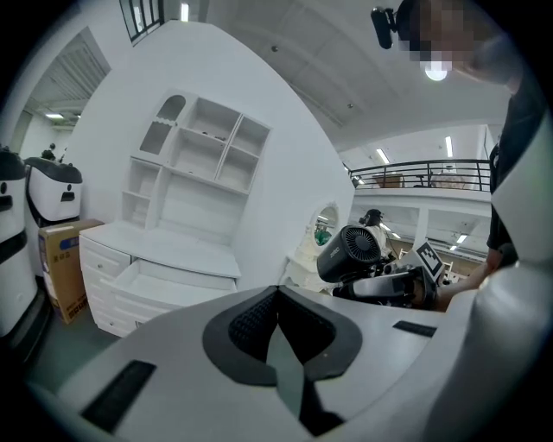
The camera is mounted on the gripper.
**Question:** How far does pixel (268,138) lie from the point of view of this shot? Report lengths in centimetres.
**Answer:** Approximately 102.7 cm

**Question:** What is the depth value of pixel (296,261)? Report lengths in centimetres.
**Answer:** Approximately 141.0 cm

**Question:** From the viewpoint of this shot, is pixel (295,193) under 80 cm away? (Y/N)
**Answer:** N

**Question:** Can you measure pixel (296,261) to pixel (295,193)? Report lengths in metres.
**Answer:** Approximately 0.773 m

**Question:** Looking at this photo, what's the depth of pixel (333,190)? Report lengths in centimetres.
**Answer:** Approximately 179.0 cm

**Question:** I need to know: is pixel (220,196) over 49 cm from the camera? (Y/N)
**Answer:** Y

